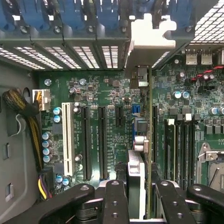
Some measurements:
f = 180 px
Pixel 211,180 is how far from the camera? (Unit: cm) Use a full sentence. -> Relative to the camera, pixel 211,180 sits at a depth of 22.1 centimeters.
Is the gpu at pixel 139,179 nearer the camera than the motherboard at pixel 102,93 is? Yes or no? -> Yes
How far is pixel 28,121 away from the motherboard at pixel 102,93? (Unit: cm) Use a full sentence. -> The Euclidean distance from pixel 28,121 to the motherboard at pixel 102,93 measures 8.7 centimeters.
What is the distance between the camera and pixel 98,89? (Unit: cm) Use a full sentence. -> The distance between the lens and pixel 98,89 is 22.4 centimeters.
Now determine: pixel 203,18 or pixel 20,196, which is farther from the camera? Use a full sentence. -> Out of pixel 203,18 and pixel 20,196, the one further from the camera is pixel 20,196.
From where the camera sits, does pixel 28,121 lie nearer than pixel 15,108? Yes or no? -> No
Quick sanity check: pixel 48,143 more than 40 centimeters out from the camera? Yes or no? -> No
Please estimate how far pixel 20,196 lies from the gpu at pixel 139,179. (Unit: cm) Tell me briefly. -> Straight-line distance, pixel 20,196 to the gpu at pixel 139,179: 13.7 centimeters.
